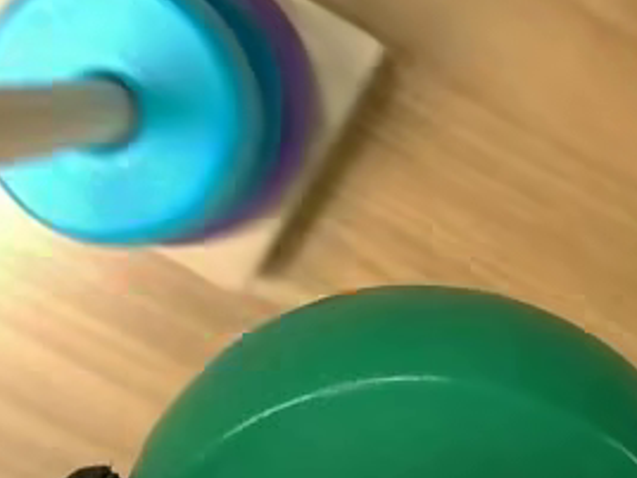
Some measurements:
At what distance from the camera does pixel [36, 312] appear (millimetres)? About 302 millimetres
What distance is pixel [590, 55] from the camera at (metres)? About 0.264 metres
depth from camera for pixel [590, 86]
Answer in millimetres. About 266 millimetres
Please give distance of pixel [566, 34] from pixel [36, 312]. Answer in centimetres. About 18.5 centimetres
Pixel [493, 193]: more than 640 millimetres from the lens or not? Nope
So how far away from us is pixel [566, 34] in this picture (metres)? About 0.263 metres
